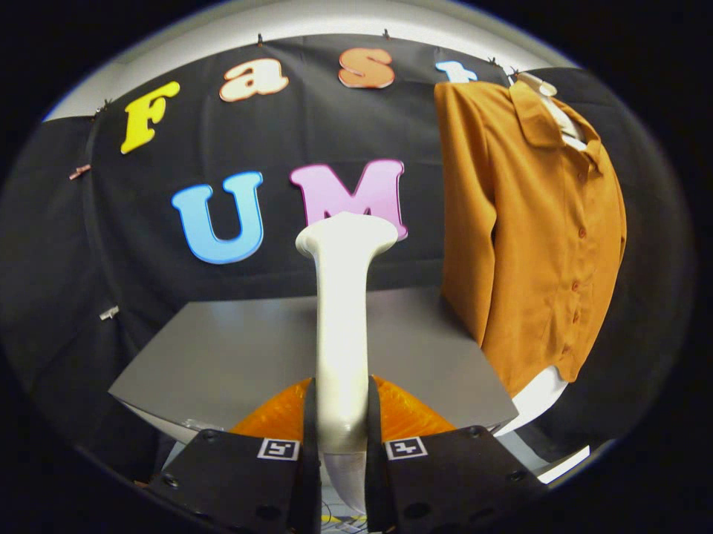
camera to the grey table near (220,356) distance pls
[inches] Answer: Around 11.1 in.
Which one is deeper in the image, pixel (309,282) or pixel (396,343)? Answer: Pixel (309,282).
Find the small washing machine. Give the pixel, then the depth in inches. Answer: I can't find the small washing machine in this picture.
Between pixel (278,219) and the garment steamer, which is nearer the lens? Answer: The garment steamer.
